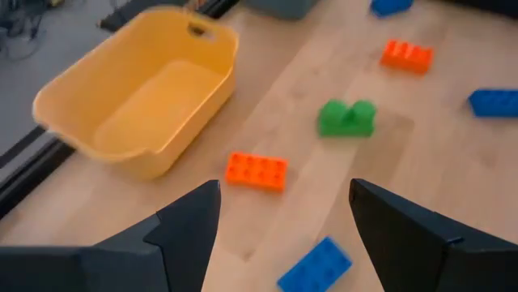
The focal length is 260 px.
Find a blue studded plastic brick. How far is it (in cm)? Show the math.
Pixel: (494, 102)
Opposite edges: (493, 90), (493, 117)
Apparent size = 117 - 90 = 27 px
Real size: about 3.3 cm
Distance from the camera = focal length * real size / apparent size = 260 * 3.3 / 27 = 31.8 cm
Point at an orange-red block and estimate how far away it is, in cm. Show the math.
Pixel: (254, 170)
Opposite edges: (227, 166), (285, 175)
Apparent size = sqrt((285 - 227)^2 + (175 - 166)^2) = 59 px
Real size: about 6.3 cm
Distance from the camera = focal length * real size / apparent size = 260 * 6.3 / 59 = 27.8 cm
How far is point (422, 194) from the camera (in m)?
0.280
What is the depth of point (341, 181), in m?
0.291
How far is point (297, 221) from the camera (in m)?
0.267
